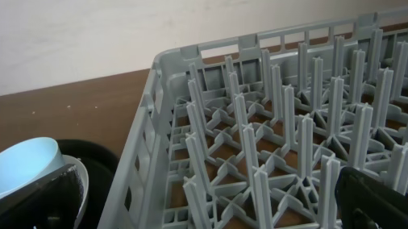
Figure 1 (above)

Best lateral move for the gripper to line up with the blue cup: left.
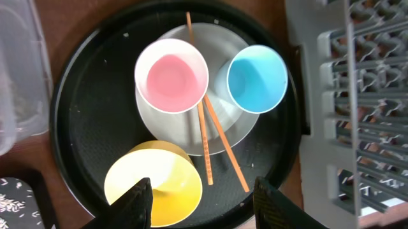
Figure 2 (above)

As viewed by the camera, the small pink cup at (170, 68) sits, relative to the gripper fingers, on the left.
